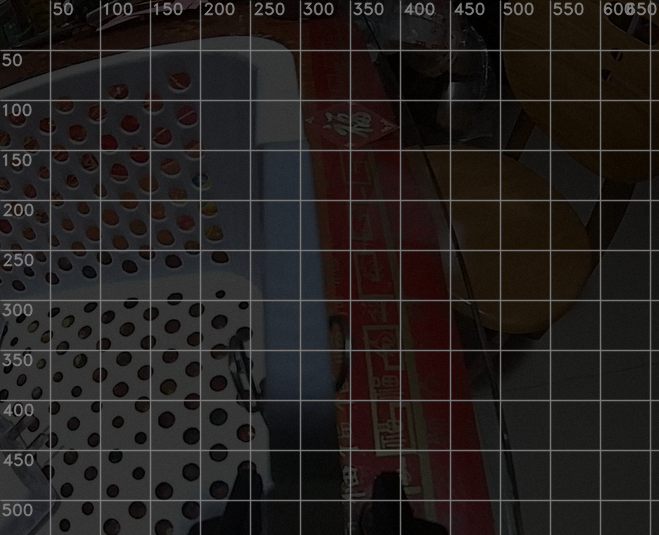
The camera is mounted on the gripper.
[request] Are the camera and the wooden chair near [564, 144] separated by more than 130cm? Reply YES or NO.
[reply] NO.
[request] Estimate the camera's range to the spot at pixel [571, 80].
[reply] Roughly 69cm.
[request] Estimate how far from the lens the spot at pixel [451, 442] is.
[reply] Roughly 18cm.
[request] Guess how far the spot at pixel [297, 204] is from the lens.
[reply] Roughly 8cm.
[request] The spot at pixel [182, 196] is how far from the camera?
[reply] Roughly 19cm.
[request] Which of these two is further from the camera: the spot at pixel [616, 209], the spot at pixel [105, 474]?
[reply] The spot at pixel [616, 209].
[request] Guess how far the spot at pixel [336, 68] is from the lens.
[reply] Roughly 38cm.
